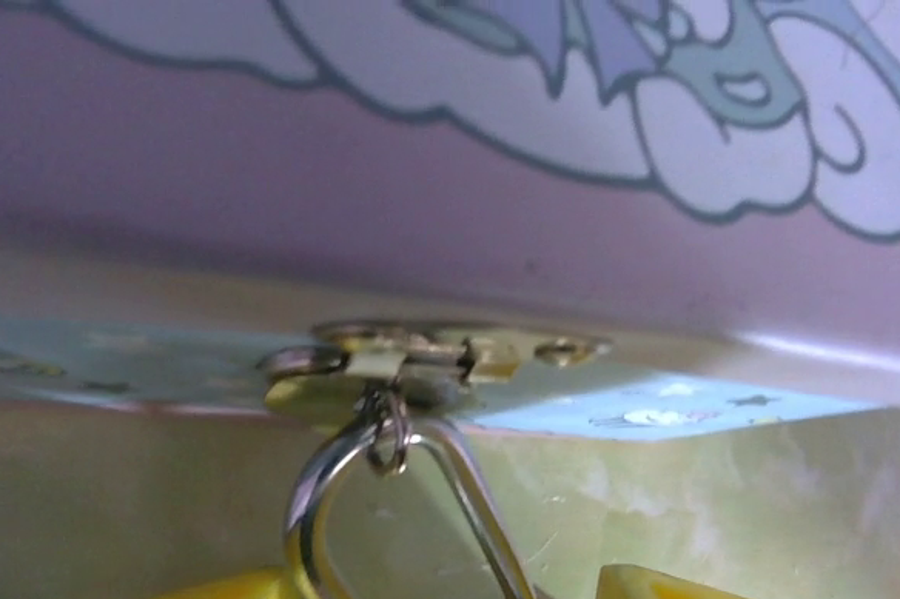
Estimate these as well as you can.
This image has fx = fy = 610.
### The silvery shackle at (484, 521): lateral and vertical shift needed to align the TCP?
right: 5 mm, up: 16 mm

